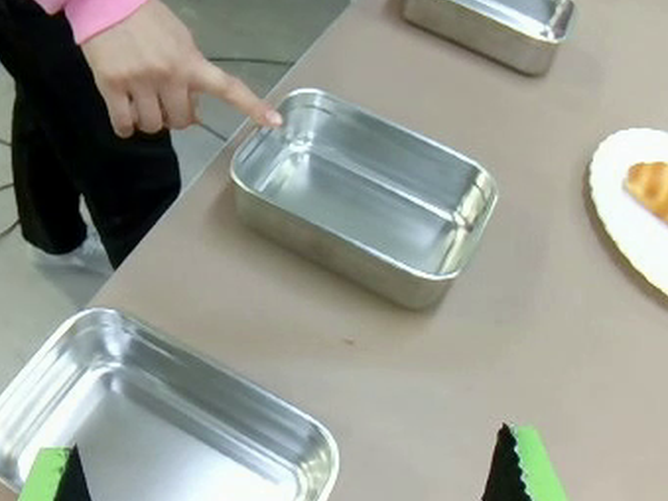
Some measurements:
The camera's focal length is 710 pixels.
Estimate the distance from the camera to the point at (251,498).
41.9 cm

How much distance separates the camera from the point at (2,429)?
38.0 cm

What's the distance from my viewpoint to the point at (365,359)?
49.7 cm

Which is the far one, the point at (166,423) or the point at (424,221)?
the point at (424,221)

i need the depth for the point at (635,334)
55.4 cm

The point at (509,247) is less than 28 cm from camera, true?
no

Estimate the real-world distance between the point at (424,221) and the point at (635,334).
20.0 cm

